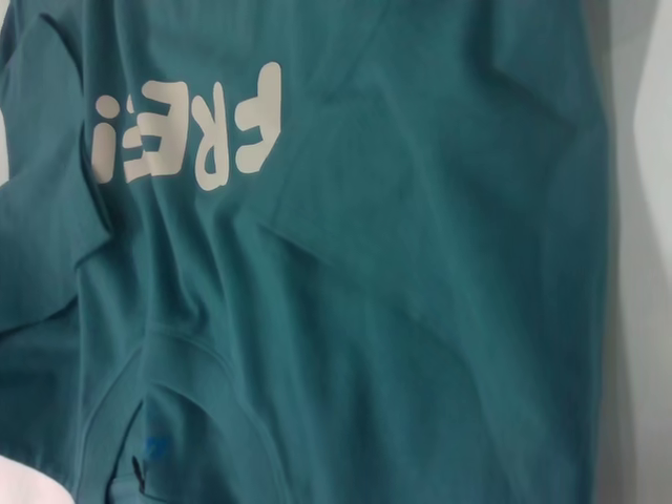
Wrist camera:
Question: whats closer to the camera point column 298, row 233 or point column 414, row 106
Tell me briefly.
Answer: Point column 414, row 106 sits closer.

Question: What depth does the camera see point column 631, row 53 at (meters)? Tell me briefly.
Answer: I'd estimate 0.196 meters.

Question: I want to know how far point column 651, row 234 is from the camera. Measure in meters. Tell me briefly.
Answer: Depth: 0.193 meters.

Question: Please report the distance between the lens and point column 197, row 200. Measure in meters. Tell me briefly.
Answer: That's 0.327 meters.

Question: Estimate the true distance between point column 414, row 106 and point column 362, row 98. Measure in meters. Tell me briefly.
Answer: approx 0.026 meters

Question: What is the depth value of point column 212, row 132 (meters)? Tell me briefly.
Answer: I'd estimate 0.320 meters.

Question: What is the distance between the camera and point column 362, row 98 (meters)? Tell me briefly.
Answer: About 0.252 meters.

